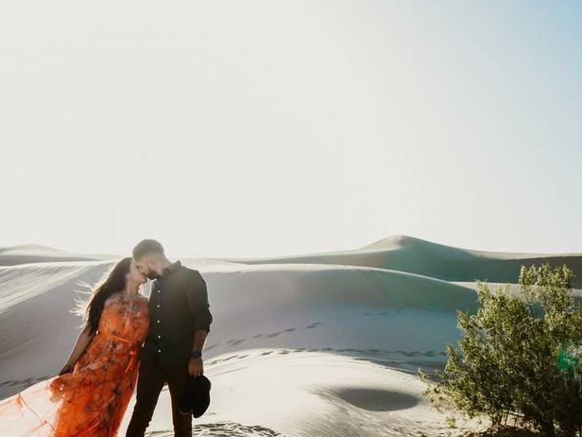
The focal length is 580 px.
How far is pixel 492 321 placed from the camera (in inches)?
353

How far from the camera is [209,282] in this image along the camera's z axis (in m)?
25.1

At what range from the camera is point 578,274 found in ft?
186

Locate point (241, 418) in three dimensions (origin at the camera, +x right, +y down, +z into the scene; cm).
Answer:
(-65, 265, 757)

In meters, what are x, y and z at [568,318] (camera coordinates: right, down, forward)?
(4.18, 1.51, 8.45)

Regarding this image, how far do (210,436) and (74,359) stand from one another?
2.80 meters

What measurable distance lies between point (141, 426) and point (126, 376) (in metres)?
0.38

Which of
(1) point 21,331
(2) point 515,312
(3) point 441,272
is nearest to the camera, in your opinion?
(2) point 515,312

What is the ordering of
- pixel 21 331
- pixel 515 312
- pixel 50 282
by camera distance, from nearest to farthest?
pixel 515 312, pixel 21 331, pixel 50 282

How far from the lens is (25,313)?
2212 cm

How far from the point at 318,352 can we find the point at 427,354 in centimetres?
333

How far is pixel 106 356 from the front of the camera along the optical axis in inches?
165

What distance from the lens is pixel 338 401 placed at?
10.1 metres

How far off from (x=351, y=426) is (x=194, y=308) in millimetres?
5380

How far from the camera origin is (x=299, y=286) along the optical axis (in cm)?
2349

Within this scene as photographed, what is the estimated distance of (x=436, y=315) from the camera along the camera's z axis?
21893 millimetres

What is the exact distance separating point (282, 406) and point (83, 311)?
16.2ft

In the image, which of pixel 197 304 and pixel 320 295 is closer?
pixel 197 304

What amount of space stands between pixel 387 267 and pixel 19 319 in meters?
47.9

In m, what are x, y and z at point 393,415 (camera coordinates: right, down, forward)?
(1.87, 3.60, 10.31)

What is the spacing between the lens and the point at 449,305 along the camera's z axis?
24.5 m

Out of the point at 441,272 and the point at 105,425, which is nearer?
the point at 105,425

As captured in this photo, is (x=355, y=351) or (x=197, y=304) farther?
(x=355, y=351)
